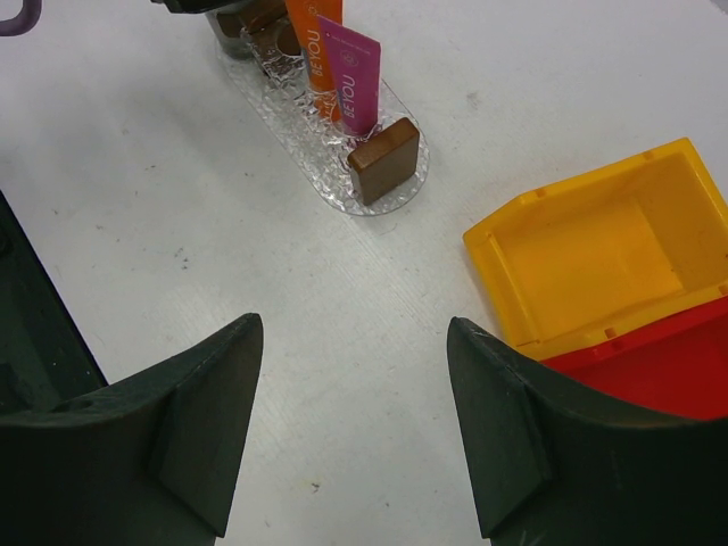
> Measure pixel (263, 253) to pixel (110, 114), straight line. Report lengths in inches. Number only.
9.1
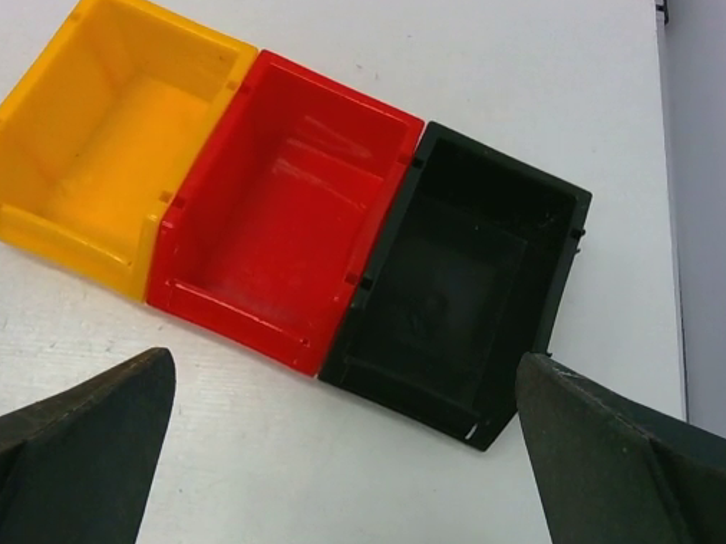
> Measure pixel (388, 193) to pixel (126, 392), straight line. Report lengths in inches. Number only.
10.4
